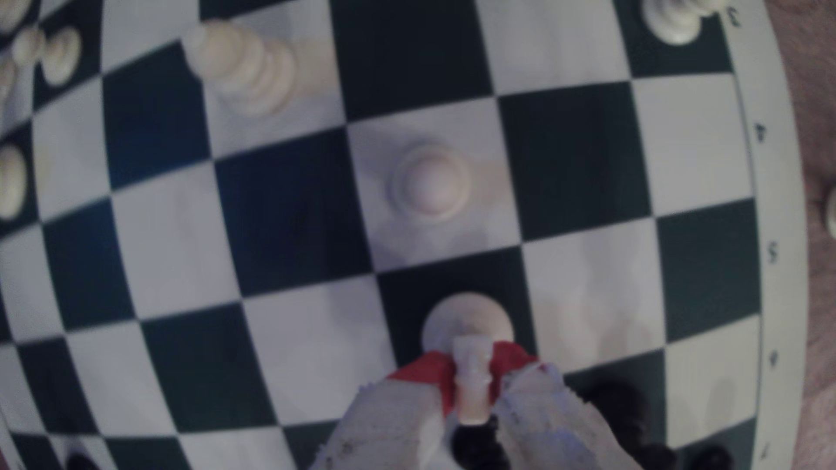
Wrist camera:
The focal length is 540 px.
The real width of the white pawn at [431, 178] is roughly 1.7 cm.
